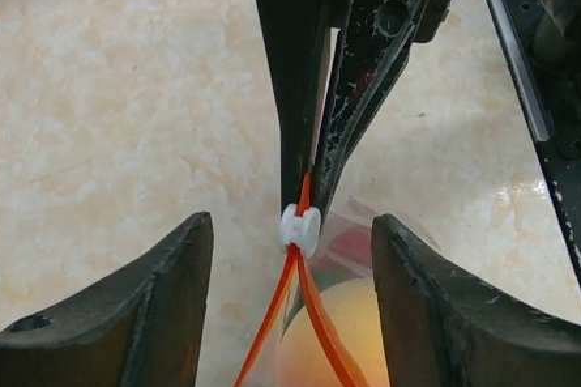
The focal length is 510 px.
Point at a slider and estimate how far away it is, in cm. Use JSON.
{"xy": [299, 228], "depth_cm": 15.4}
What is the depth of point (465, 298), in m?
0.087
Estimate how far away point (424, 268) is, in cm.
10.2
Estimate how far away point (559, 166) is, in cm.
42.1
